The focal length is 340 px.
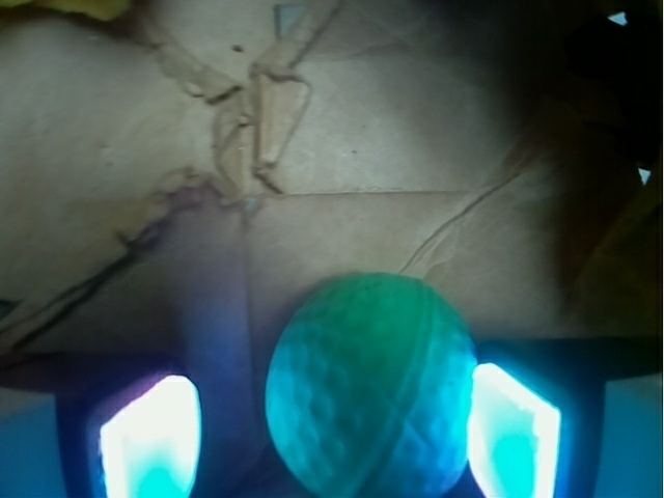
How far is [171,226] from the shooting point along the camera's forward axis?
6.5cm

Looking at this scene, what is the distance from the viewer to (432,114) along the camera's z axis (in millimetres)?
72

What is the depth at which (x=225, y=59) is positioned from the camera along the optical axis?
6.4cm

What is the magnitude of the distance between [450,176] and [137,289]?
2.72 inches

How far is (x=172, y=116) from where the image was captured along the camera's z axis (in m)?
0.063

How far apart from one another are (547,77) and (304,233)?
0.219 feet

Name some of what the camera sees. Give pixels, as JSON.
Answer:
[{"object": "green ball", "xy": [371, 386]}]

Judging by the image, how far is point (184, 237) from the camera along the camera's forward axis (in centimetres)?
6.6

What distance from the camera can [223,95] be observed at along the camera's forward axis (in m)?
0.064

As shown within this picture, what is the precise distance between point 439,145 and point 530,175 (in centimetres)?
2.3

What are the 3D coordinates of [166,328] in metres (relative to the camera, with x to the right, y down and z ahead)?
(-0.030, 0.015, 0.067)

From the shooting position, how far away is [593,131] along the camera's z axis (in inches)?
2.99

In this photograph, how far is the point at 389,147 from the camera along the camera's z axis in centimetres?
7.2

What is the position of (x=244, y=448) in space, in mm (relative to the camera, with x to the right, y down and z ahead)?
(-16, 43, 74)

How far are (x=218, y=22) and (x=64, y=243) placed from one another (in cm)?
5.0
